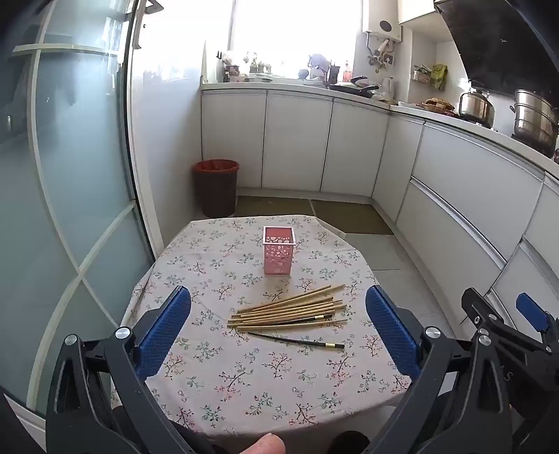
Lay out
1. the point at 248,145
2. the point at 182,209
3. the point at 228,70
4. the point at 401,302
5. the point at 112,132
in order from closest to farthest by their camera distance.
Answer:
the point at 112,132, the point at 401,302, the point at 182,209, the point at 248,145, the point at 228,70

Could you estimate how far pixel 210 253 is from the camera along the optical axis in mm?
592

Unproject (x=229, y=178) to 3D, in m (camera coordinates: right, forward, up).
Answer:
(-0.272, 1.124, 0.270)

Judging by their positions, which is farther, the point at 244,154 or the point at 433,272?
the point at 244,154

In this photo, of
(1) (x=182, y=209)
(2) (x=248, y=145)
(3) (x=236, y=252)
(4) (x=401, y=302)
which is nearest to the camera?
(3) (x=236, y=252)

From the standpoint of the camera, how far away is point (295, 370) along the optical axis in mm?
334

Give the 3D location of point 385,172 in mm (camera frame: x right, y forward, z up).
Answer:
(701, 1280, 371)

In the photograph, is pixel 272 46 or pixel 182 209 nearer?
pixel 182 209

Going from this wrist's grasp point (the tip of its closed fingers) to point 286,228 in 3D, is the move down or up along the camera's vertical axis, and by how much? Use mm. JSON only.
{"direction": "up", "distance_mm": 34}

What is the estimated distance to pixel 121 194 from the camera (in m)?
0.396

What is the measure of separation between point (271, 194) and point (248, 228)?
2.665 feet

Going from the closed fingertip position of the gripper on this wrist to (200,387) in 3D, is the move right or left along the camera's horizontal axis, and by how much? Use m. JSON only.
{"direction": "left", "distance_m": 0.138}

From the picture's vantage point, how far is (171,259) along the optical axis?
21.73 inches

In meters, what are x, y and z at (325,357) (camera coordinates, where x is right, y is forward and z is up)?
(0.090, 0.359, -0.250)

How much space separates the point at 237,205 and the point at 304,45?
1.499m

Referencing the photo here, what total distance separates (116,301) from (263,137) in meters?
1.172

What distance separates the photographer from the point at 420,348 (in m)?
0.061

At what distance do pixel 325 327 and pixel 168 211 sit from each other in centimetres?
80.3

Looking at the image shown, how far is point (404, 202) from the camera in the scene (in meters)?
1.072

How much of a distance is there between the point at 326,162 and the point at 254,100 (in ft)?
1.989

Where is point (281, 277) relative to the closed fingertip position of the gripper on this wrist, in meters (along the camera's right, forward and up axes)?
(0.005, 0.408, -0.090)

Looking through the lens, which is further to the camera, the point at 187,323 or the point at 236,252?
the point at 236,252

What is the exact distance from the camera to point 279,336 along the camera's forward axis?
1.303 ft

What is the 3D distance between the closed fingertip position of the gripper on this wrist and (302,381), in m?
0.305

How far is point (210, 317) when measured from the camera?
0.417 metres

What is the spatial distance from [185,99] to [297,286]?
99.9cm

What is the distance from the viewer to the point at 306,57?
1.401 m
